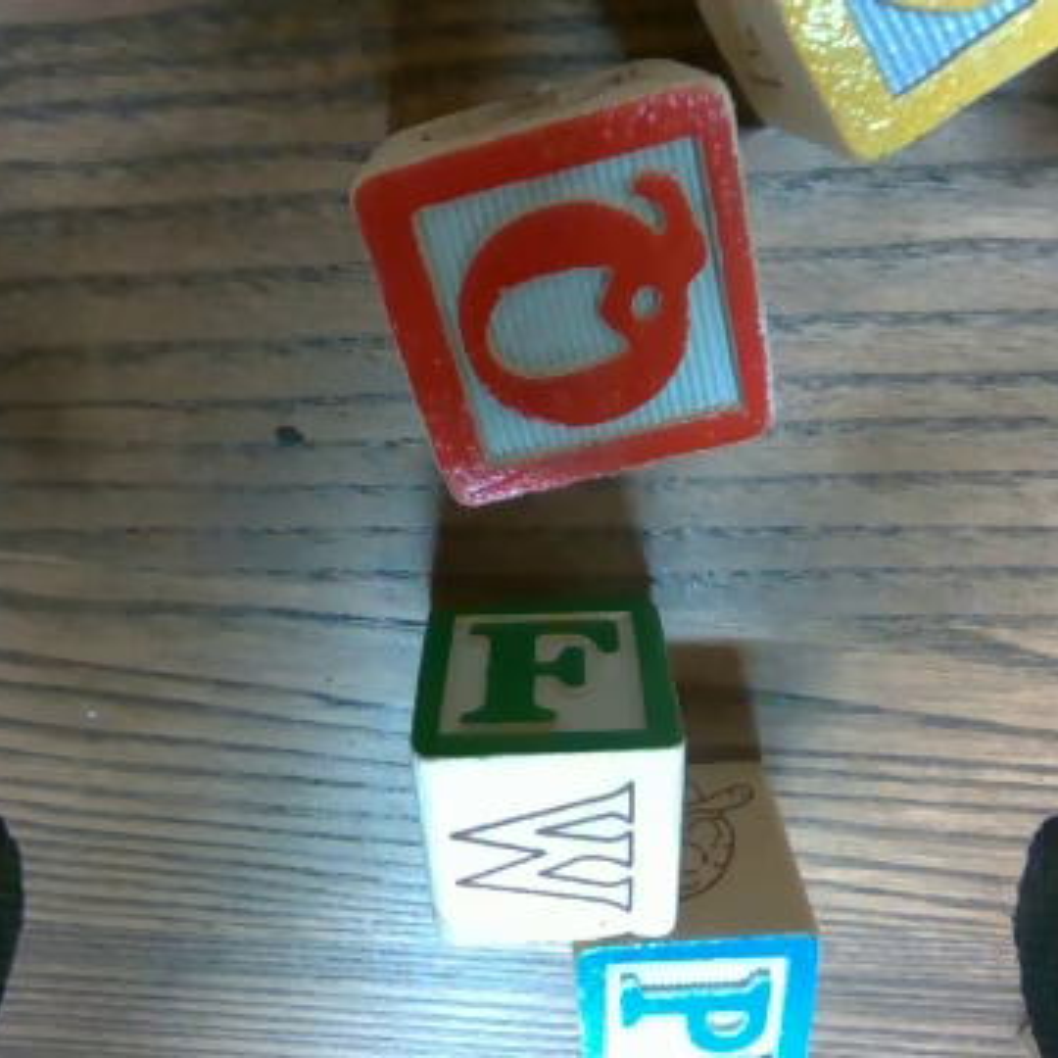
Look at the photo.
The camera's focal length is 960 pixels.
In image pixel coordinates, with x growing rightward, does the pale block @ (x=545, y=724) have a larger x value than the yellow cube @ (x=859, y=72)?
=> no
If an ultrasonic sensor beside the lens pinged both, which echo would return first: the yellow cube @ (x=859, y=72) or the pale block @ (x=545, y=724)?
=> the yellow cube
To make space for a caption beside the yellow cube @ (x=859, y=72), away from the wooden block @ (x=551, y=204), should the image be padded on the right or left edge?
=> right
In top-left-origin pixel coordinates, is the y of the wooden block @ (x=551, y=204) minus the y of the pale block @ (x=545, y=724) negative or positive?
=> negative
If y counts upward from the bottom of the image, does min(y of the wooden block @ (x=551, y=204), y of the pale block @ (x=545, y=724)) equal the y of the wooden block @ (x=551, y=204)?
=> no
